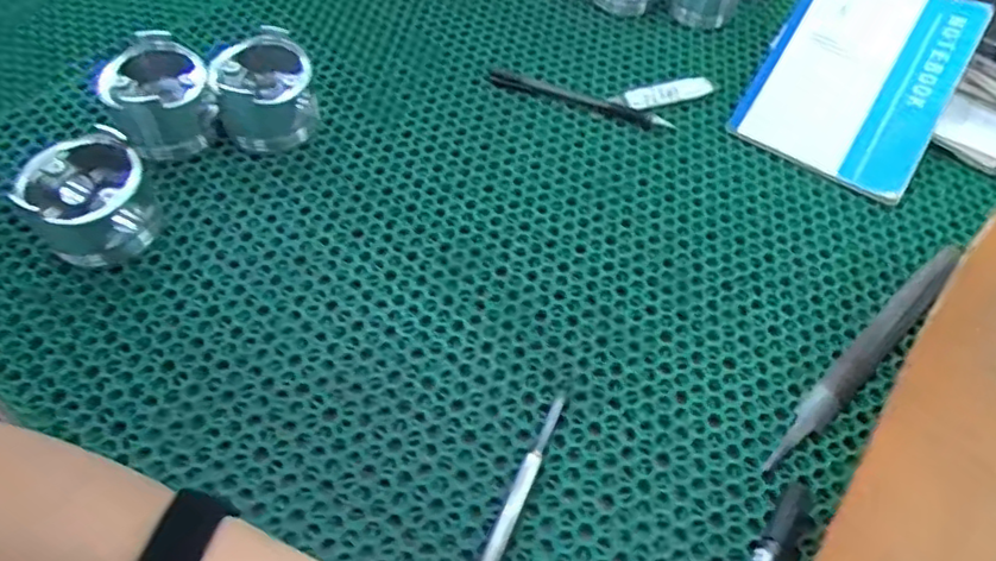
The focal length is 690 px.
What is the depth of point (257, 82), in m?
0.475
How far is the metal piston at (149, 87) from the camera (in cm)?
48.7
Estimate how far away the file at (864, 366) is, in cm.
45.4
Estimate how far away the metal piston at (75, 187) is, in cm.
43.6
